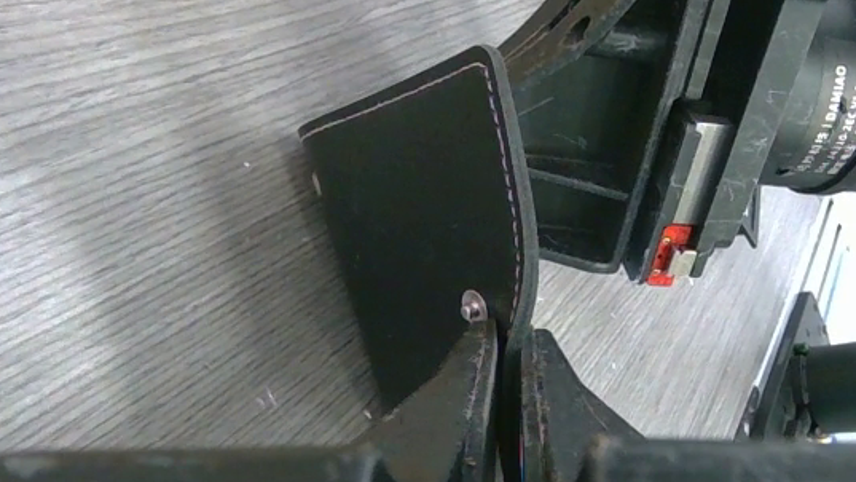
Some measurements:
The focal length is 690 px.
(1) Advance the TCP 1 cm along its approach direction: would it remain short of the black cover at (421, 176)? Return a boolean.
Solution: true
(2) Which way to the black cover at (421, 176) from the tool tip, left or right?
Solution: For the black cover at (421, 176), it's left.
